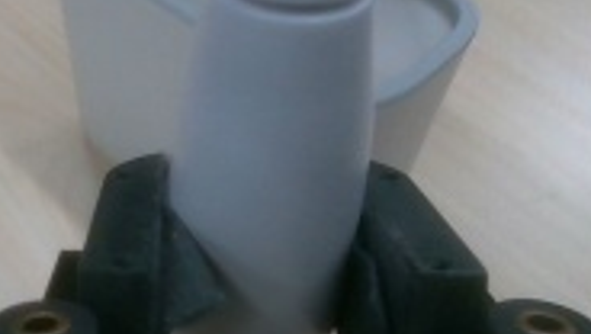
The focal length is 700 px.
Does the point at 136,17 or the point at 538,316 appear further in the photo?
the point at 136,17

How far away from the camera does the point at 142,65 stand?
0.243 metres

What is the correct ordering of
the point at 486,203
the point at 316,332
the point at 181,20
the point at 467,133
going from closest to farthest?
the point at 316,332
the point at 181,20
the point at 486,203
the point at 467,133

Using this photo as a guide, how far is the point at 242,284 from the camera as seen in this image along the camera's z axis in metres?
0.088

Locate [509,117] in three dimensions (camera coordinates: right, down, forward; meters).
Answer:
(0.103, -0.025, 0.366)

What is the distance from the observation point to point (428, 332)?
0.076 meters

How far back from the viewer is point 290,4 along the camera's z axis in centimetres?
7.3

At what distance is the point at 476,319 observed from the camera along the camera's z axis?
0.251 feet

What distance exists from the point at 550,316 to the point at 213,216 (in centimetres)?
3.8

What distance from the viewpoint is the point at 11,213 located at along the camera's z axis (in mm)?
284

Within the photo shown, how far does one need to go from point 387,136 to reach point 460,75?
180 millimetres

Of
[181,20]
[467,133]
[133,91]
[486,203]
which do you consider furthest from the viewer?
[467,133]

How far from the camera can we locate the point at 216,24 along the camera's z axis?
0.249 feet

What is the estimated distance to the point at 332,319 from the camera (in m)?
0.098

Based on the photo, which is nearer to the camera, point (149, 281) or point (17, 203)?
point (149, 281)

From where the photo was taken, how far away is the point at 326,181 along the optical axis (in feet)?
0.272

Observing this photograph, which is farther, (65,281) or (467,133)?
(467,133)

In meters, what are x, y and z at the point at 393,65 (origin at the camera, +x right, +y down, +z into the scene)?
(0.033, -0.036, 0.255)

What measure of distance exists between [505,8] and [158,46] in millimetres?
267

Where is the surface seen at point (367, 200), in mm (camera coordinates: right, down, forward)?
(9, 4, 93)

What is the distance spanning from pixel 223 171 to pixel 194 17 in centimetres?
13.6

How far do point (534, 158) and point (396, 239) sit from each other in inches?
11.23
